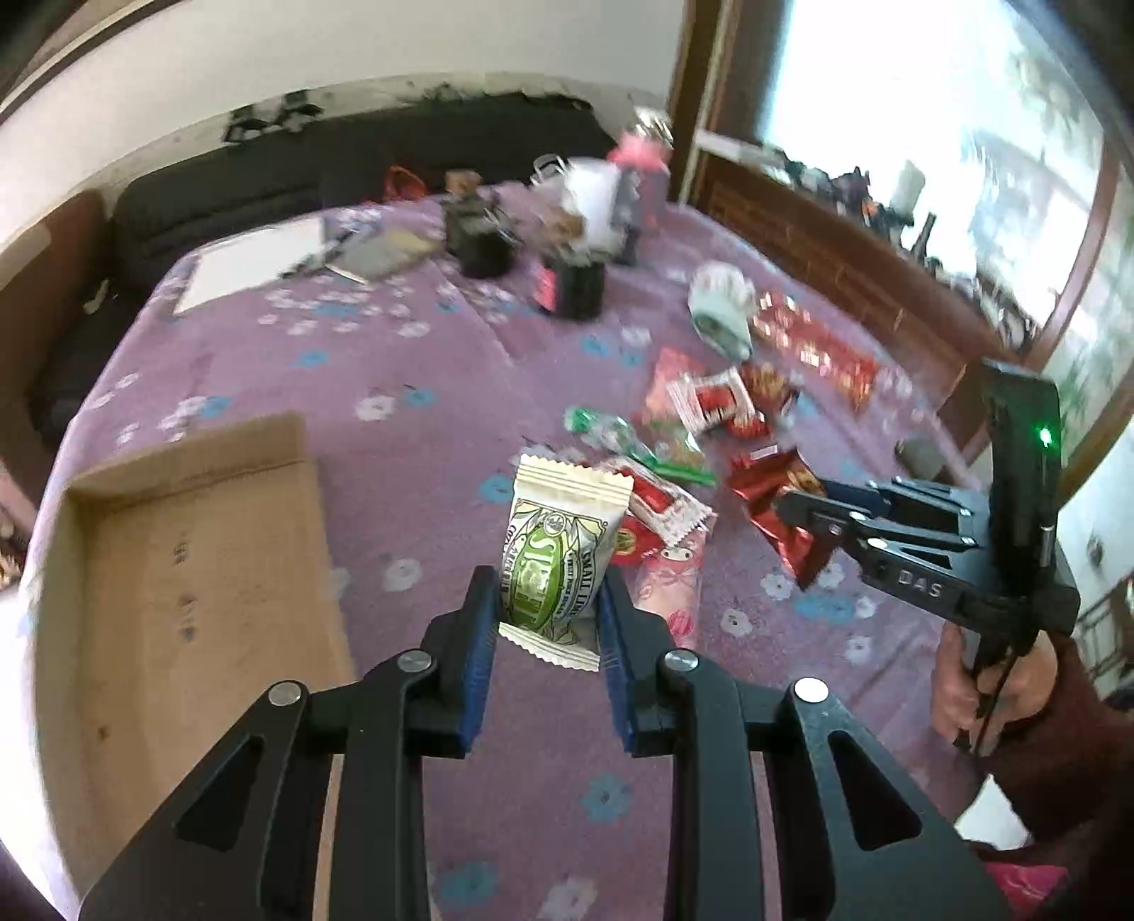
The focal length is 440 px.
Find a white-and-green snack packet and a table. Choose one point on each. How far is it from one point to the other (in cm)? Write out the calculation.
White-and-green snack packet: pixel (560, 560), depth ≈ 10.4 cm
Table: pixel (397, 439), depth ≈ 25.9 cm
Gap across the image ≈ 10.3 cm
Depth gap = 25.9 − 10.4 = 15.5 cm
Distance = √(gap across the image² + depth gap²) = √(10.3² + 15.5²) = 18.6 cm
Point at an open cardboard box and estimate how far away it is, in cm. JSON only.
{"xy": [199, 567], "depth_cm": 17.8}
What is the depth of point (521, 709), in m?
0.172
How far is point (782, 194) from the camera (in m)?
0.909
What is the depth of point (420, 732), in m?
0.061
